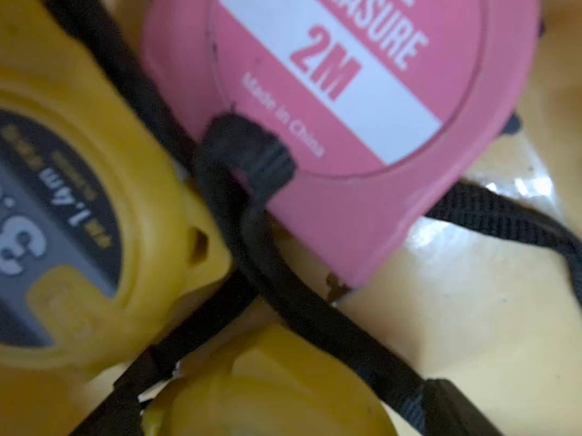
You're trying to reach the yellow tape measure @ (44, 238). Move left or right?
left
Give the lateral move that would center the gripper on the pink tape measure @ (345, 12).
1.0 centimeters right
